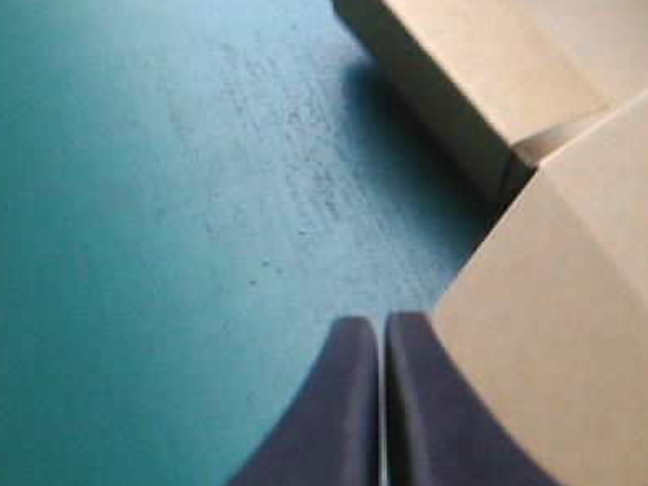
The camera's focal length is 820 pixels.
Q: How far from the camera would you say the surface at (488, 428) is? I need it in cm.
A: 8.5
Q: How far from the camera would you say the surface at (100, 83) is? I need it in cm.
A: 58.9
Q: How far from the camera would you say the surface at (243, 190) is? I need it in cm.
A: 53.6
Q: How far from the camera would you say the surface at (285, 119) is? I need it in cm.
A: 56.1
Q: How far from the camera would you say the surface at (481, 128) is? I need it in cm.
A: 41.9
